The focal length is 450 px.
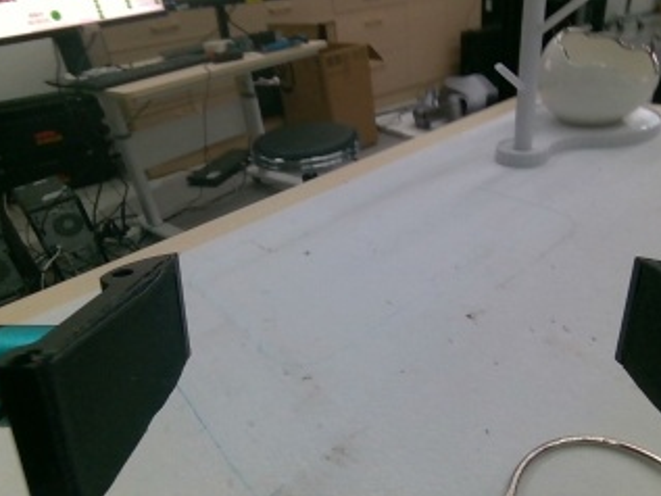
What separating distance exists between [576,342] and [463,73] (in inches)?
128.06

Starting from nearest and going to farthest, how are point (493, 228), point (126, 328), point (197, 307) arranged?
point (126, 328), point (197, 307), point (493, 228)

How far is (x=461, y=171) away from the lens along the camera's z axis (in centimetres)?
50.5

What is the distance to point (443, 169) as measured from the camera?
51.6 centimetres

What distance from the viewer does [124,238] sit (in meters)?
1.895

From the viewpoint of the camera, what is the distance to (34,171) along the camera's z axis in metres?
2.372

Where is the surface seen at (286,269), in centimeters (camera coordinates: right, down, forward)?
(-3.6, 1.8, 38.1)

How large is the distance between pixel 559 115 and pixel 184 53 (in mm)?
1423

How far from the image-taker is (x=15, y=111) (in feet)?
7.319

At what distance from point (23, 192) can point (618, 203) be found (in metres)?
1.758

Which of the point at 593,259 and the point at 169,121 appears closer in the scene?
the point at 593,259

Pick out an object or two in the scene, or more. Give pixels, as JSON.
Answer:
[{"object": "thin metal hoop", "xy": [603, 461]}]

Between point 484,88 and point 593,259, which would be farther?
point 484,88

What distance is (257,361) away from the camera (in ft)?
0.962

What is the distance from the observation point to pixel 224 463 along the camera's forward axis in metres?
0.233

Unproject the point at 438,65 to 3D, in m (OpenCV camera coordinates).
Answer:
(0.767, -1.285, 3.143)

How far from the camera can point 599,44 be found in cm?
54.4

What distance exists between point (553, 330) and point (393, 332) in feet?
0.333
